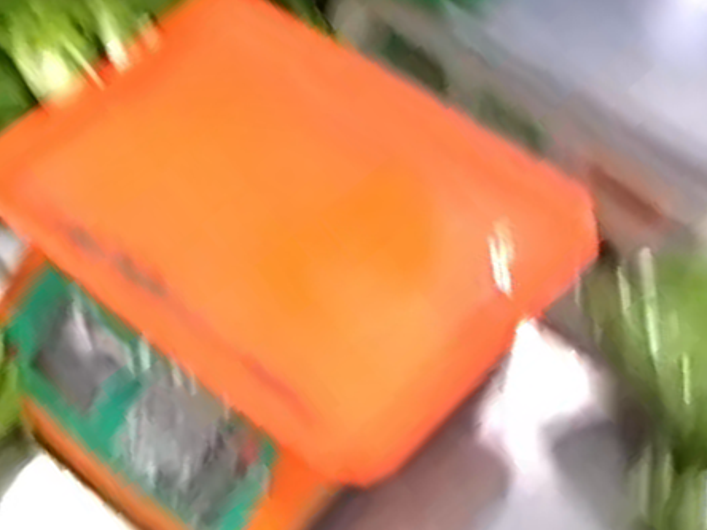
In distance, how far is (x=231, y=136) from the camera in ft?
2.469

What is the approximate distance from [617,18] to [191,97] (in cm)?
48.6

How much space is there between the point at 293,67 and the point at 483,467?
27.6cm

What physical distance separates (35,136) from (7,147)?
0.018 m

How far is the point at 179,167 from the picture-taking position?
74.4 centimetres

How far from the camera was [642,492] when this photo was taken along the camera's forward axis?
2.415 ft

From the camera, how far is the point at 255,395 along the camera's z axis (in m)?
0.702

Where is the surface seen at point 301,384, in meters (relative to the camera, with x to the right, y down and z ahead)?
(-0.030, 0.067, 0.698)

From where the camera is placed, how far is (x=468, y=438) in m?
0.793

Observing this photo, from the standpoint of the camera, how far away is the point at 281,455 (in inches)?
27.07

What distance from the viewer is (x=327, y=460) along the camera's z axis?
67.6 cm

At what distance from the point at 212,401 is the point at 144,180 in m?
0.140

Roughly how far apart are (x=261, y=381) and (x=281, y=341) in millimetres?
25

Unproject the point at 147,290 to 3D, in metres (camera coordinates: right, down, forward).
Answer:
(-0.121, 0.015, 0.721)

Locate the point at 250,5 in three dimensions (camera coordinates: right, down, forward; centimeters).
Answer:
(-6.7, -16.6, 79.9)

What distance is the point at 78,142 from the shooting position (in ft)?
2.463

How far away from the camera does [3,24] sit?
86.8cm

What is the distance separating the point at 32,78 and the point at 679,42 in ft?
1.849
